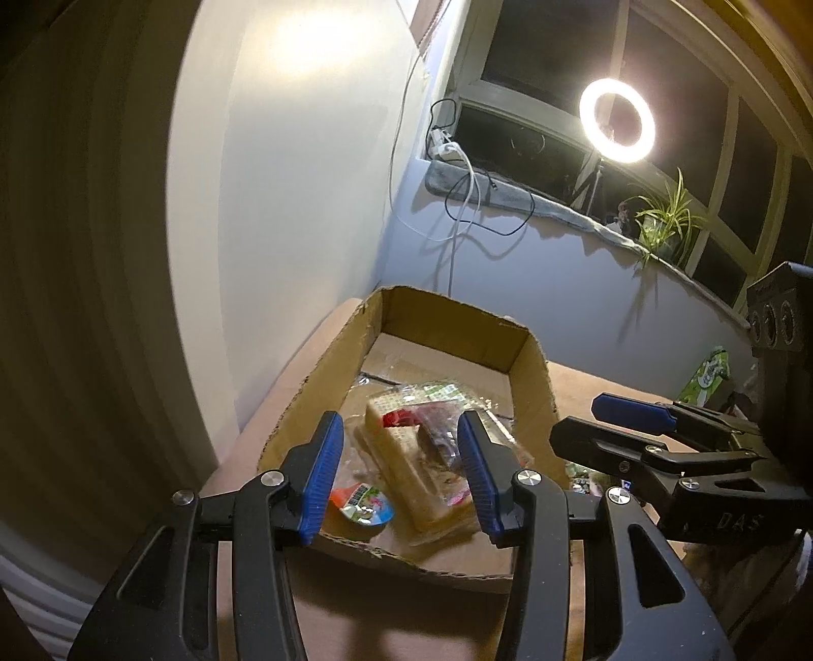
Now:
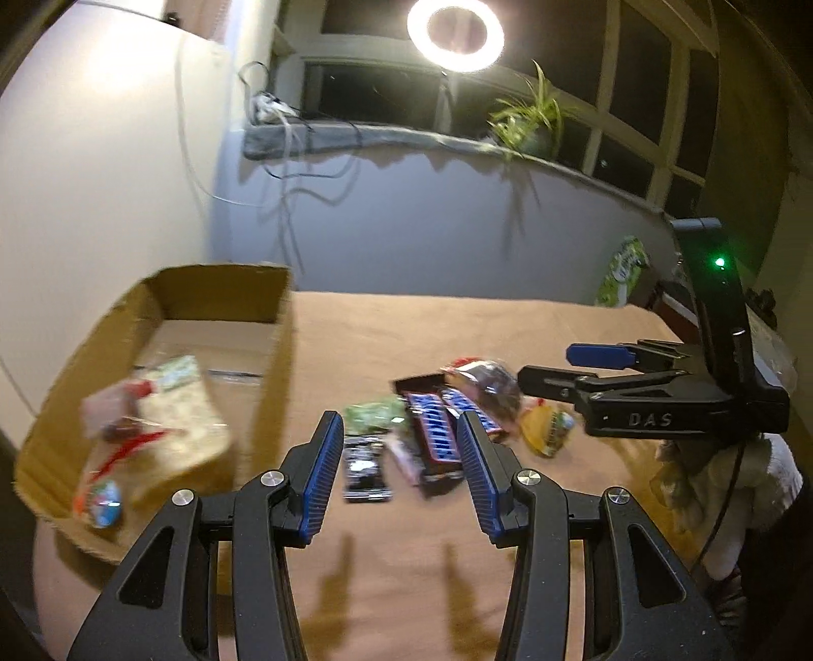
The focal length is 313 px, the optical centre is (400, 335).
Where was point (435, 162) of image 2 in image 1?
[587, 247]
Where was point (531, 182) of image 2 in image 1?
[656, 283]
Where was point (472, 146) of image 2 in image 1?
[619, 239]
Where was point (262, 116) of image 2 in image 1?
[439, 151]
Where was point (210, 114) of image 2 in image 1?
[409, 137]
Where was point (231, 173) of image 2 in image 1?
[407, 197]
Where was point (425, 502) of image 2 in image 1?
hidden
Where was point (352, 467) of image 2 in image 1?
hidden
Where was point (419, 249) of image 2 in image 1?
[553, 320]
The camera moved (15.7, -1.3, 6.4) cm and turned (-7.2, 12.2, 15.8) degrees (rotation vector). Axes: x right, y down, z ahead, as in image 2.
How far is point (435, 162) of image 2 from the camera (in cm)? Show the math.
Match in image 1: (587, 247)
Lens distortion: too large to triangulate
Depth by eye ~ 63.6 cm
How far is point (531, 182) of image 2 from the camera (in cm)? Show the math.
Match in image 1: (656, 283)
Lens distortion: too large to triangulate
Depth by eye ~ 68.6 cm
